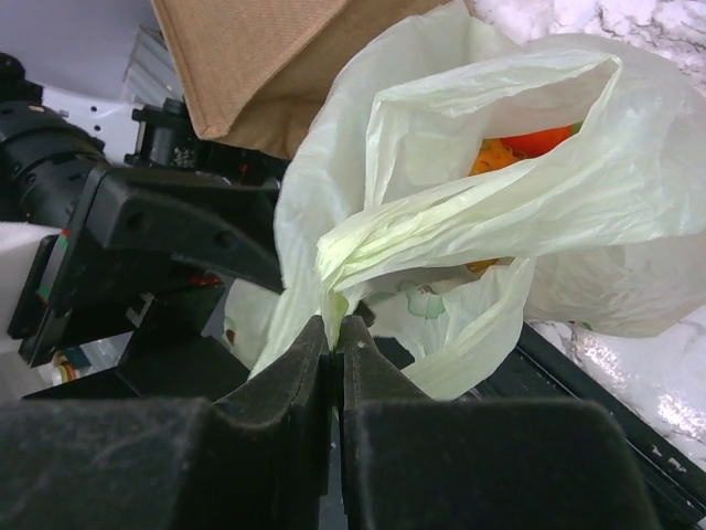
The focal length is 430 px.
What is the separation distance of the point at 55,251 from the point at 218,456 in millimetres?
151

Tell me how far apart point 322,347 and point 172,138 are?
0.432 metres

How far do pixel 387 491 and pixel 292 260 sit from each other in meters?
0.157

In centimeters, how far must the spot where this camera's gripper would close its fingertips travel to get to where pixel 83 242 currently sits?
9.4

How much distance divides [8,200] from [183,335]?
10.4cm

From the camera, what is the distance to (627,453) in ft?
0.104

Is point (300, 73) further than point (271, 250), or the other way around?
point (300, 73)

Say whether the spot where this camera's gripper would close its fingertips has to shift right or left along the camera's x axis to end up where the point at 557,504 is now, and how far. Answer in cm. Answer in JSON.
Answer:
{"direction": "right", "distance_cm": 2.0}

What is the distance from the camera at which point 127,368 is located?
20.9 cm

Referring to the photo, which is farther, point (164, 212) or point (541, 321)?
point (541, 321)

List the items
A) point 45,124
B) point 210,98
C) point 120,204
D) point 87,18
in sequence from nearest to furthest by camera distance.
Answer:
1. point 120,204
2. point 45,124
3. point 210,98
4. point 87,18

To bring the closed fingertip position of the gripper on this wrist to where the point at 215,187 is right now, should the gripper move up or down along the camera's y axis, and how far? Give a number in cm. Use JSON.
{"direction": "up", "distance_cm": 5.2}

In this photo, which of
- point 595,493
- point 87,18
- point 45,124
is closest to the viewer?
point 595,493

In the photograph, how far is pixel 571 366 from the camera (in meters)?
0.391

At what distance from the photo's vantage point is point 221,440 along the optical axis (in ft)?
0.132

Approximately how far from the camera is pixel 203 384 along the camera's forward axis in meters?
0.223

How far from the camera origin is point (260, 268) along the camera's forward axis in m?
0.180

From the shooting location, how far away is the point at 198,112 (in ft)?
1.398

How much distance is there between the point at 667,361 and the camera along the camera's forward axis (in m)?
0.351

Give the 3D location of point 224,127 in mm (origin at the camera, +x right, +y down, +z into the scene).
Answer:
(-127, -135, 416)

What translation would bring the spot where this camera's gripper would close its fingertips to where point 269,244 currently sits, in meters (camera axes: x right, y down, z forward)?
(-0.031, -0.029, 0.035)

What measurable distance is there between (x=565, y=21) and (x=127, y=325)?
1.351ft

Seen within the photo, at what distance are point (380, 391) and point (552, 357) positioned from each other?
369 mm

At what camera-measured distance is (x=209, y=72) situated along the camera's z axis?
43.9cm

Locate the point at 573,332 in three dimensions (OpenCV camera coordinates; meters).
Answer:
(0.196, 0.059, 0.388)

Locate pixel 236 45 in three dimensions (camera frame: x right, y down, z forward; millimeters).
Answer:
(-117, -216, 420)

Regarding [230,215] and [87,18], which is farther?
[87,18]
